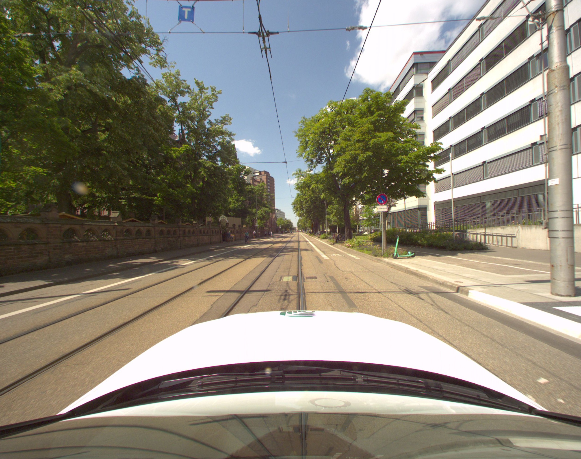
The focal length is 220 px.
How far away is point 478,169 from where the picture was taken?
800 inches

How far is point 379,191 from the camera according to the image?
13334 mm

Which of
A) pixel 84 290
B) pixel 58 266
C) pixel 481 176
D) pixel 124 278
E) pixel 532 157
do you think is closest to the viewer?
pixel 84 290

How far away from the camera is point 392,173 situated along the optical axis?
39.3 ft

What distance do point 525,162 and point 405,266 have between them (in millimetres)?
16130

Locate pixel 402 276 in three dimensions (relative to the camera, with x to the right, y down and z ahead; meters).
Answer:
(3.70, 1.61, 7.45)

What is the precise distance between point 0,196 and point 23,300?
912cm

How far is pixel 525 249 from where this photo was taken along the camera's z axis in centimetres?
1228

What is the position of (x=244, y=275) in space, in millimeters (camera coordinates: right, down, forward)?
(-1764, 1657, 7726)

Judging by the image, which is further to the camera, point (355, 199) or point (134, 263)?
point (355, 199)

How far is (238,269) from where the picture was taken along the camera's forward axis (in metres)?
9.10

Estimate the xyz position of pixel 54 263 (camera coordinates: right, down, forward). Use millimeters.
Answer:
(-10664, 1532, 9637)

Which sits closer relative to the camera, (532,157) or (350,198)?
(532,157)

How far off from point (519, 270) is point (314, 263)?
7.22 metres

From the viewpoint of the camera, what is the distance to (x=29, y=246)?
8905mm

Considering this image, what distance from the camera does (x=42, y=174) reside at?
11713 mm

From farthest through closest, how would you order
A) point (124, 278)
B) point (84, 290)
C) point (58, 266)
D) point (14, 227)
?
point (58, 266) → point (14, 227) → point (124, 278) → point (84, 290)

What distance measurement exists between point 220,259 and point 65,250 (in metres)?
6.98

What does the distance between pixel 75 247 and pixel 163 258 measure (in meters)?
4.07

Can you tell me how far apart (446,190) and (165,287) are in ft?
93.9

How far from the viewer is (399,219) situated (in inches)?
1311

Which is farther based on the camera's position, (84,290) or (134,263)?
(134,263)

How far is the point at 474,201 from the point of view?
20.7 meters
